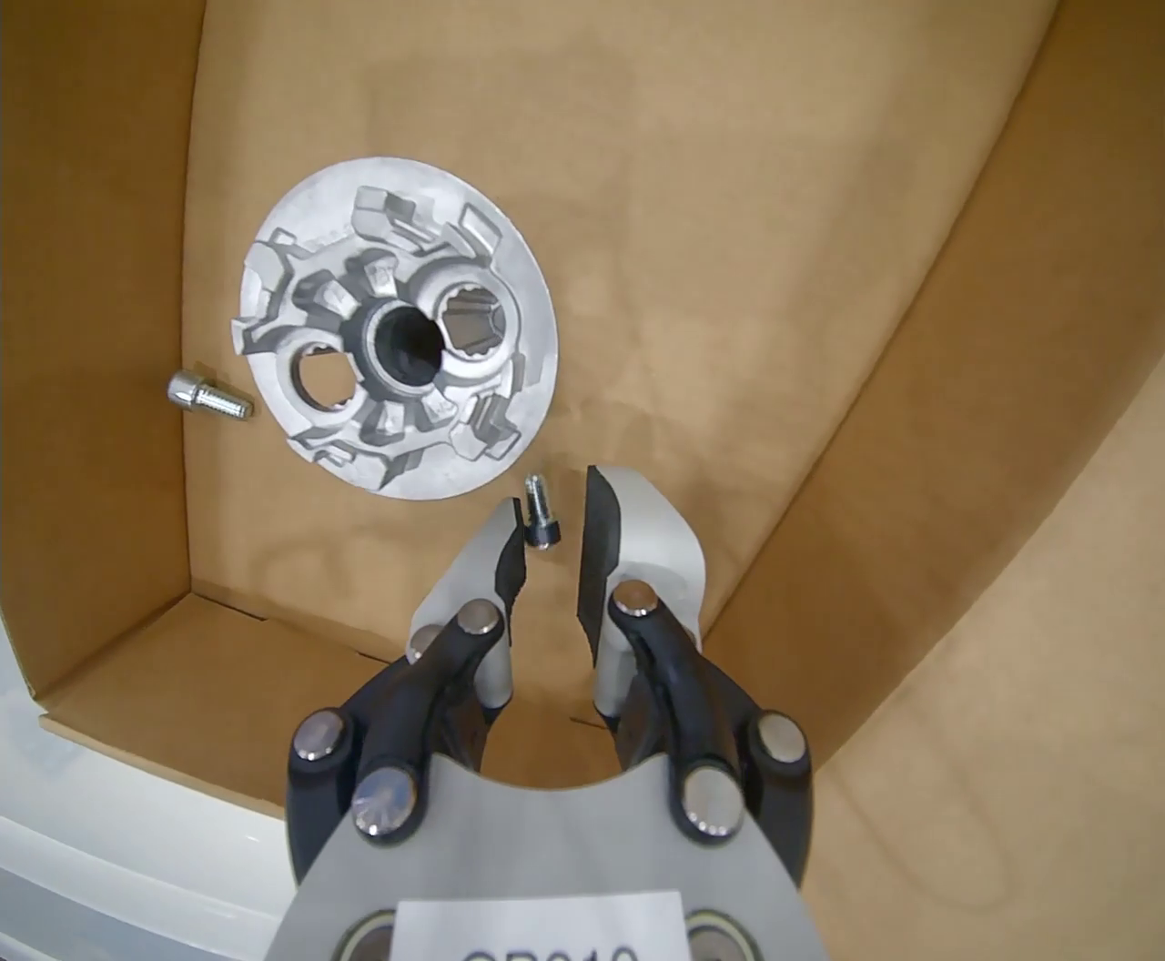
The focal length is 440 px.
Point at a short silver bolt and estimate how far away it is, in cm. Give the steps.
Position in the image: (209, 396)
Edge pixels: (168, 384), (253, 413)
Apparent span = sqrt((253 - 168)^2 + (413 - 384)^2) = 90 px
True span: about 2.7 cm
Distance from the camera = focal length * true span / apparent span = 440 * 2.7 / 90 = 13.2 cm
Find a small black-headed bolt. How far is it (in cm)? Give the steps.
Position in the image: (541, 516)
Edge pixels: (542, 475), (543, 550)
Apparent span = sqrt((543 - 542)^2 + (550 - 475)^2) = 75 px
True span: about 2.0 cm
Distance from the camera = focal length * true span / apparent span = 440 * 2.0 / 75 = 11.7 cm
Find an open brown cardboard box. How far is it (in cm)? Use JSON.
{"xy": [729, 227], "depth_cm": 11.5}
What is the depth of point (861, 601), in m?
0.115
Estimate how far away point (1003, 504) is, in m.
0.087
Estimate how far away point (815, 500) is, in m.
0.139
